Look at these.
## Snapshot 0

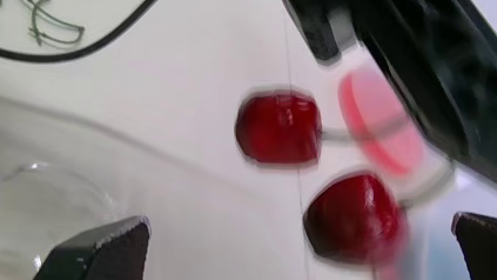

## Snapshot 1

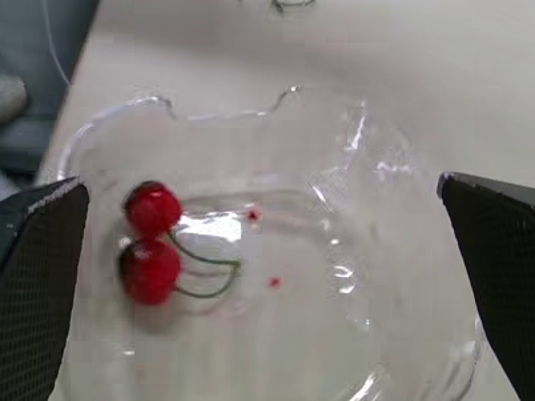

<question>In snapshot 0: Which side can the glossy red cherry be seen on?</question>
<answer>right</answer>
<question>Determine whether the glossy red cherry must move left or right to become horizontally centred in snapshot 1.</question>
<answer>right</answer>
